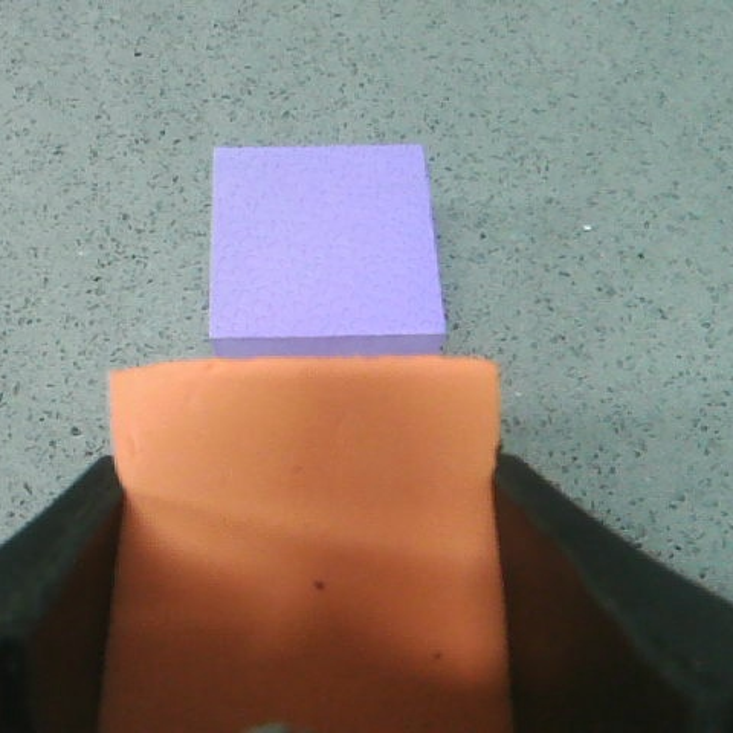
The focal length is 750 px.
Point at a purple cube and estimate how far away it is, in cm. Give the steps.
Location: (324, 258)
Endpoints: (213, 252), (434, 249)
Size in pixels = sqrt((434 - 213)^2 + (252 - 249)^2) = 221 px
Real size: about 5.9 cm
Depth = focal length * real size / size in pixels = 750 * 5.9 / 221 = 20.0 cm
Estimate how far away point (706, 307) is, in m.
0.260
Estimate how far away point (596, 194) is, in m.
0.281
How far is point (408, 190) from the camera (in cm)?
20.8
